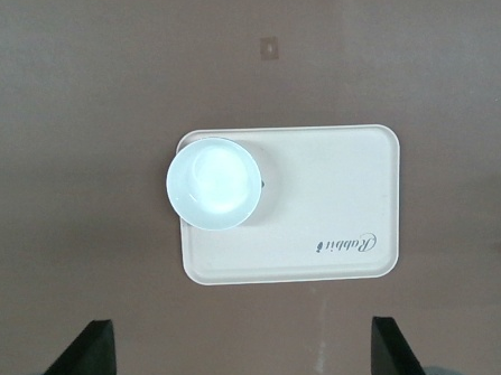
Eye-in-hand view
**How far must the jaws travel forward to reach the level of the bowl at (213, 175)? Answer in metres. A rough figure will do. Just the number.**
0.42

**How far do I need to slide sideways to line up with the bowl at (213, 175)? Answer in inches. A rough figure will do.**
left: 3

